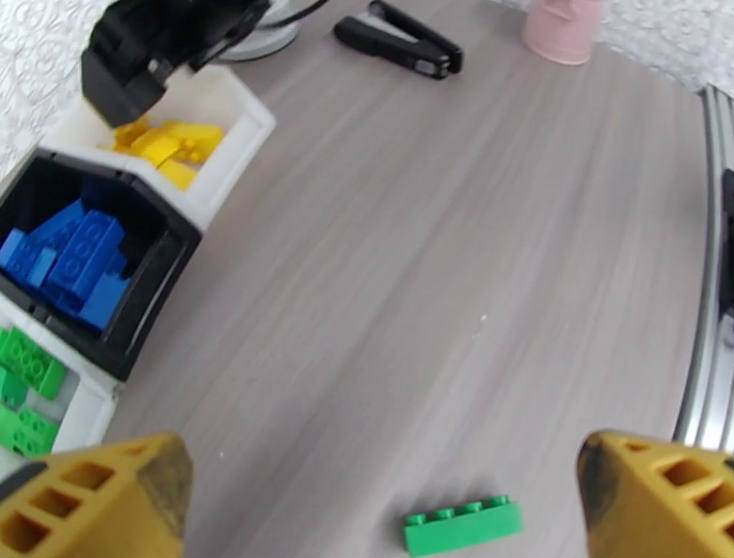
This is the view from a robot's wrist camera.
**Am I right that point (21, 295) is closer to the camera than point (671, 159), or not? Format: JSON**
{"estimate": true}

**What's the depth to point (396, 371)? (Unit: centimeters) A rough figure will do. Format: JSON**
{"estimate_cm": 28}

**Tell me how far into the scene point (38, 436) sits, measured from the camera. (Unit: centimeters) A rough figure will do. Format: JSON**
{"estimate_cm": 21}

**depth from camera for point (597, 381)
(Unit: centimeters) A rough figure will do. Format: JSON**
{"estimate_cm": 27}

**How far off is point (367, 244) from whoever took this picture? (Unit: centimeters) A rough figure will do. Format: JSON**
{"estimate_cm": 33}

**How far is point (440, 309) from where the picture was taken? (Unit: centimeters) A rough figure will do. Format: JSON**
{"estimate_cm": 30}

